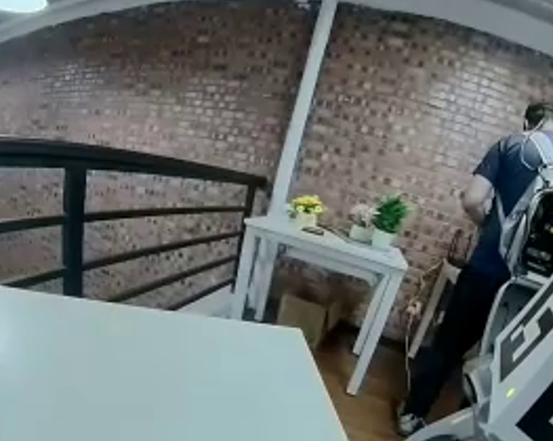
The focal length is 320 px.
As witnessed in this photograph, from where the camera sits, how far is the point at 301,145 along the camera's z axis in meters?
2.40

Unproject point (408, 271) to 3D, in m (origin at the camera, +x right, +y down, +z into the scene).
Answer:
(0.964, 0.343, 2.193)

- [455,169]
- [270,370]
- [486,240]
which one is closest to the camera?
[270,370]

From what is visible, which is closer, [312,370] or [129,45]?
[312,370]

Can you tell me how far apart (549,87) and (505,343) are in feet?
8.89

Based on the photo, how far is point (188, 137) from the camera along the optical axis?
2.72 m

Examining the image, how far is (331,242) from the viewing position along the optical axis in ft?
5.13

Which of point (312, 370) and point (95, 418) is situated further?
point (312, 370)

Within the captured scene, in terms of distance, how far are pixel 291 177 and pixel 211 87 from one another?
3.475 ft

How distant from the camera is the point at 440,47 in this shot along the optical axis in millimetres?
2093

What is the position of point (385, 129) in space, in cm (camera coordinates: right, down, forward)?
(74.8, -66.3, 222.4)

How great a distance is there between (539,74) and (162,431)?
9.309 feet

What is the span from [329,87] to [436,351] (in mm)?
1925

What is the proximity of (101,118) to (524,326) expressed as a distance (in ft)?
11.79

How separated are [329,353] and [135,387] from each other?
1.84 m

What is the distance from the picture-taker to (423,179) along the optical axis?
7.051 ft

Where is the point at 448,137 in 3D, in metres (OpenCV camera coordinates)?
(1.159, -0.620, 2.088)

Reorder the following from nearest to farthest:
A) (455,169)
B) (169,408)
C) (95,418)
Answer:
1. (95,418)
2. (169,408)
3. (455,169)

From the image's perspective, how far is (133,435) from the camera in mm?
203

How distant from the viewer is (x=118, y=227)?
3.00 m

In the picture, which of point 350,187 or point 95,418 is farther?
point 350,187

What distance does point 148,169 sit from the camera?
4.199ft

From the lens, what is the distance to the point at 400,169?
2.20 m
